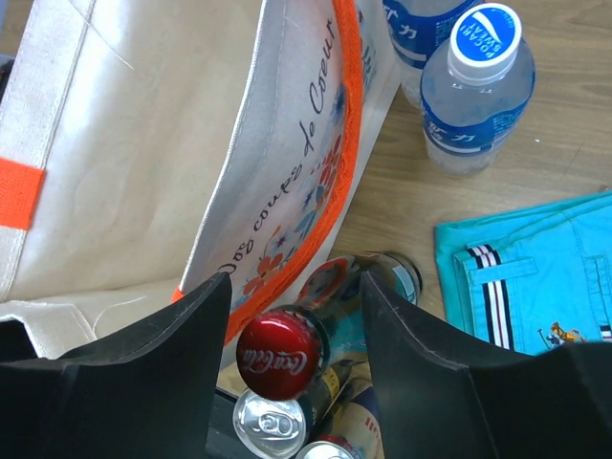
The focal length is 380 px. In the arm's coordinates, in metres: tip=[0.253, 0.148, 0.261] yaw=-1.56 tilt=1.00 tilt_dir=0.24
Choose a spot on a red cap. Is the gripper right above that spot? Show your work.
Red cap: at (279, 346)
Going straight down, the gripper lands at: (320, 277)
Error right in the image ~ 0.009 m (measured in the arm's xy plane; from this camera angle, the point appears left of the landing spot)
Error up in the image ~ -0.018 m
Image right, in the arm's axes = (cos(yaw), sin(yaw)) = (cos(-1.56), sin(-1.56)) = (0.011, -1.000)
Image up, in the arm's axes = (-sin(yaw), cos(yaw)) = (1.000, 0.011)
Move = error right * image right + error up * image up = 0.009 * (0.011, -1.000) + (-0.018) * (1.000, 0.011) = (-0.018, -0.009) m
New position = tip + move = (0.253, 0.148) + (-0.018, -0.009) = (0.235, 0.139) m
Distance to move = sqrt((-0.018)**2 + (-0.009)**2) = 0.02012 m
Lined up (within 0.02 m)? 0.02012 >= 0.02, so no
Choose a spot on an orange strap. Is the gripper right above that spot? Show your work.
Orange strap: at (20, 179)
Going straight down, the gripper lands at: (320, 277)
Error right in the image ~ -0.178 m
Error up in the image ~ 0.059 m
Image right, in the arm's axes = (cos(yaw), sin(yaw)) = (cos(-1.56), sin(-1.56)) = (0.011, -1.000)
Image up, in the arm's axes = (-sin(yaw), cos(yaw)) = (1.000, 0.011)
Move = error right * image right + error up * image up = -0.178 * (0.011, -1.000) + 0.059 * (1.000, 0.011) = (0.057, 0.179) m
New position = tip + move = (0.253, 0.148) + (0.057, 0.179) = (0.310, 0.327) m
Distance to move = sqrt(0.057**2 + 0.179**2) = 0.188 m
Lined up (within 0.02 m)? 0.188 >= 0.02, so no
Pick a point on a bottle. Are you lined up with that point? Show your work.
Bottle: at (479, 76)
Going straight down, the gripper lands at: (320, 277)
Error right in the image ~ 0.077 m
Error up in the image ~ 0.094 m
Image right, in the arm's axes = (cos(yaw), sin(yaw)) = (cos(-1.56), sin(-1.56)) = (0.011, -1.000)
Image up, in the arm's axes = (-sin(yaw), cos(yaw)) = (1.000, 0.011)
Move = error right * image right + error up * image up = 0.077 * (0.011, -1.000) + 0.094 * (1.000, 0.011) = (0.095, -0.076) m
New position = tip + move = (0.253, 0.148) + (0.095, -0.076) = (0.348, 0.072) m
Distance to move = sqrt(0.095**2 + (-0.076)**2) = 0.122 m
Lined up (within 0.02 m)? 0.122 >= 0.02, so no
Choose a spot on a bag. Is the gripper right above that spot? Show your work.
Bag: at (130, 96)
Going straight down, the gripper lands at: (320, 277)
Error right in the image ~ -0.140 m
Error up in the image ~ 0.123 m
Image right, in the arm's axes = (cos(yaw), sin(yaw)) = (cos(-1.56), sin(-1.56)) = (0.011, -1.000)
Image up, in the arm's axes = (-sin(yaw), cos(yaw)) = (1.000, 0.011)
Move = error right * image right + error up * image up = -0.140 * (0.011, -1.000) + 0.123 * (1.000, 0.011) = (0.121, 0.141) m
New position = tip + move = (0.253, 0.148) + (0.121, 0.141) = (0.374, 0.289) m
Distance to move = sqrt(0.121**2 + 0.141**2) = 0.186 m
Lined up (within 0.02 m)? 0.186 >= 0.02, so no
